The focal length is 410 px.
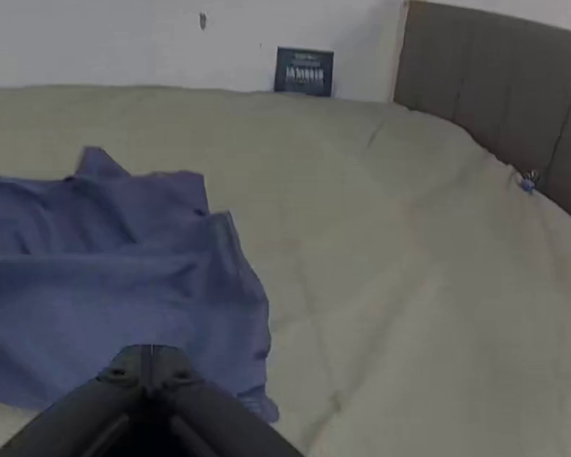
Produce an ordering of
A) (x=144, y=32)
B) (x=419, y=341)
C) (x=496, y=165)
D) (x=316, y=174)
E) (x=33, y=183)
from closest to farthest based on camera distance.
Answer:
(x=419, y=341) < (x=33, y=183) < (x=316, y=174) < (x=496, y=165) < (x=144, y=32)

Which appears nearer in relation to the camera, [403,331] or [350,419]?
[350,419]

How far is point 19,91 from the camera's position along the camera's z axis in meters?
0.850

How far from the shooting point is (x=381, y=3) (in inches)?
43.98

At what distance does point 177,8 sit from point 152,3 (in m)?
0.069

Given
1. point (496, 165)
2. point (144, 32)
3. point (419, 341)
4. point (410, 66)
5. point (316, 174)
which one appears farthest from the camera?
point (410, 66)

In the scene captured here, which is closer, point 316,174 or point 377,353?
point 377,353

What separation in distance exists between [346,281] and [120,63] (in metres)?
0.925

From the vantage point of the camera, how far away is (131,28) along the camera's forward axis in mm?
965

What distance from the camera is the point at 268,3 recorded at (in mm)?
1039

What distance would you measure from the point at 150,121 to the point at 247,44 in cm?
48.5

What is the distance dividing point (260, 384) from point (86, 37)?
1.038 m

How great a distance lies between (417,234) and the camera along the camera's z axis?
514 mm

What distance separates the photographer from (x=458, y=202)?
596 millimetres

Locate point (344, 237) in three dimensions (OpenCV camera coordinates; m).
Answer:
(0.071, 0.011, 0.494)

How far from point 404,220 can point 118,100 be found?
27.10 inches

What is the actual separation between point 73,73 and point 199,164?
2.208ft

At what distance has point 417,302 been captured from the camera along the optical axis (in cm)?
41.3

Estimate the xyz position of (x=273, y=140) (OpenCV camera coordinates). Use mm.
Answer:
(-19, -158, 739)

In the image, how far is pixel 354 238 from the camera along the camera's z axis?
49.4 cm

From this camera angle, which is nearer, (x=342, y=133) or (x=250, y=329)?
(x=250, y=329)

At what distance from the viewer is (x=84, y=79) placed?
1.000 m

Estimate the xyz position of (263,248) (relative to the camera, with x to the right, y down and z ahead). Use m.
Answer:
(-0.023, 0.022, 0.453)
